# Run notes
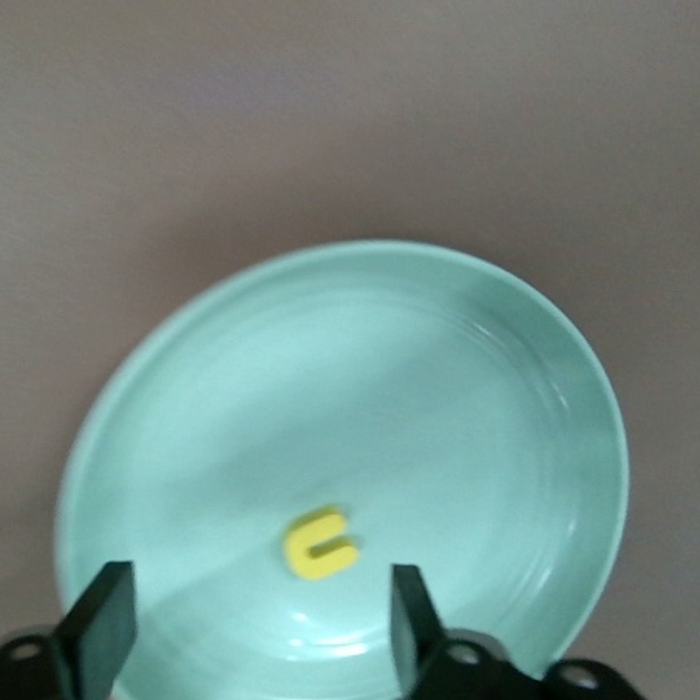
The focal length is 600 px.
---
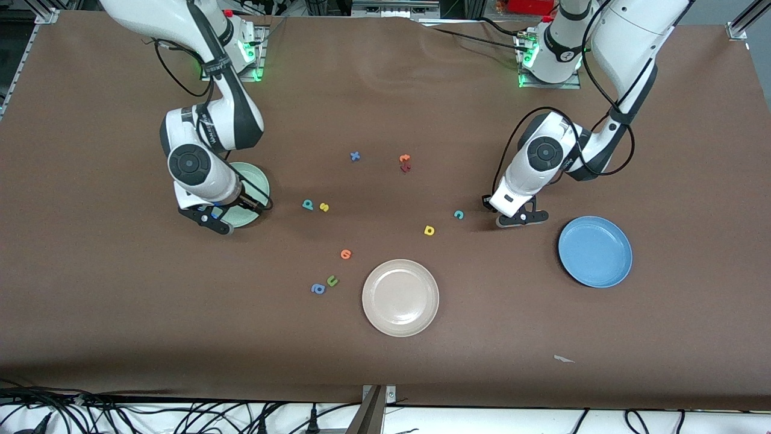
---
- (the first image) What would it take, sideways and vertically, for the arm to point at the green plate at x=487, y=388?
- Right by 7.8 centimetres; up by 4.7 centimetres
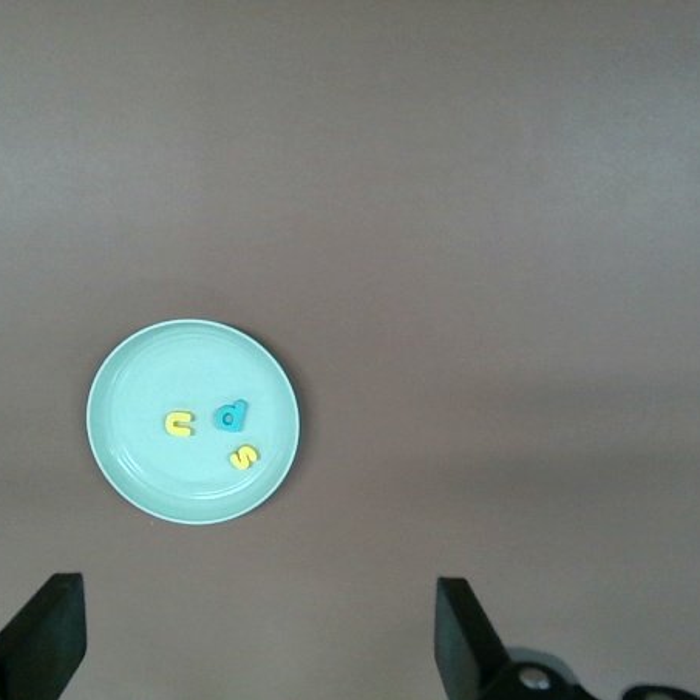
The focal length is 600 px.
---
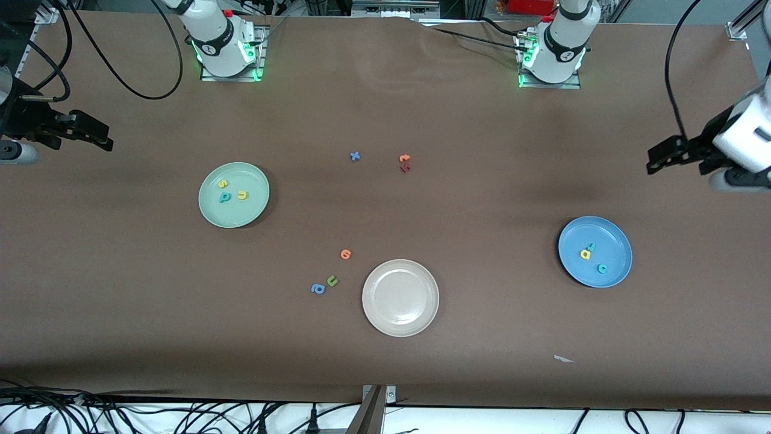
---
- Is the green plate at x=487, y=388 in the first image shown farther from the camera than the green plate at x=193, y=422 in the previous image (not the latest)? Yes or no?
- No
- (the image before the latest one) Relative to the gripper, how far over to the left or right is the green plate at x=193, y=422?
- Left by 9.2 centimetres
